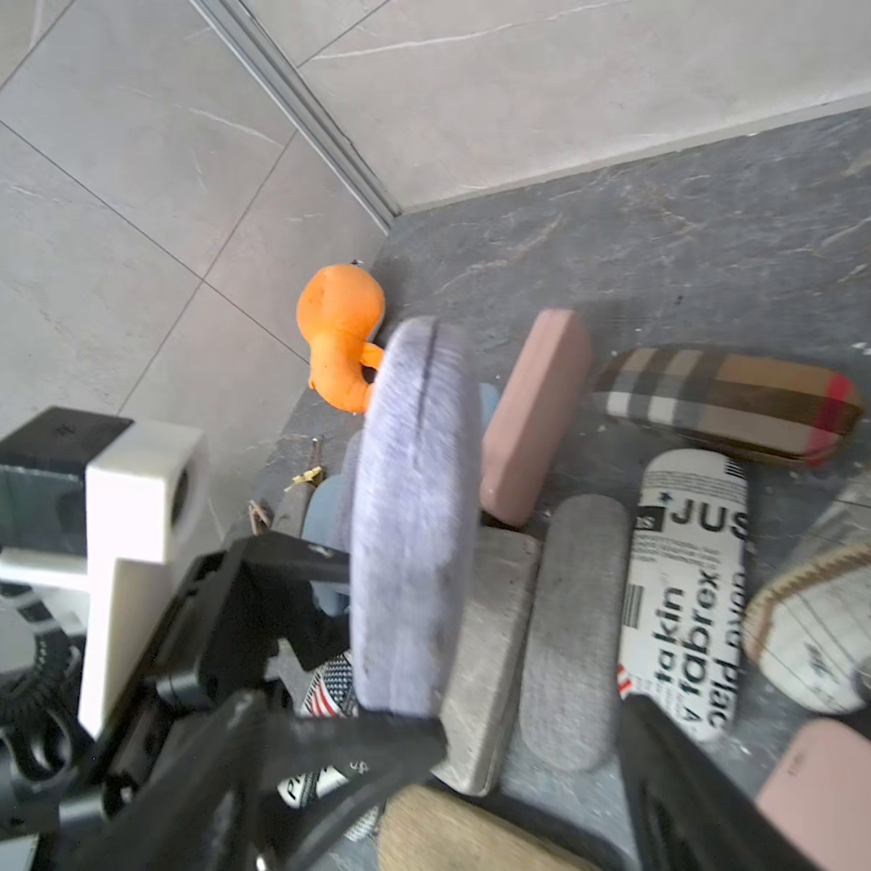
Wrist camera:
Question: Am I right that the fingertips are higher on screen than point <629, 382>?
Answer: no

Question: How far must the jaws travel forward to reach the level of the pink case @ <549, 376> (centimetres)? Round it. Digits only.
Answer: 29

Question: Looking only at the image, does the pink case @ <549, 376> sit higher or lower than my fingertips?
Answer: higher

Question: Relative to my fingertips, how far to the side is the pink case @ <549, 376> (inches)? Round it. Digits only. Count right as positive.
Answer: 3

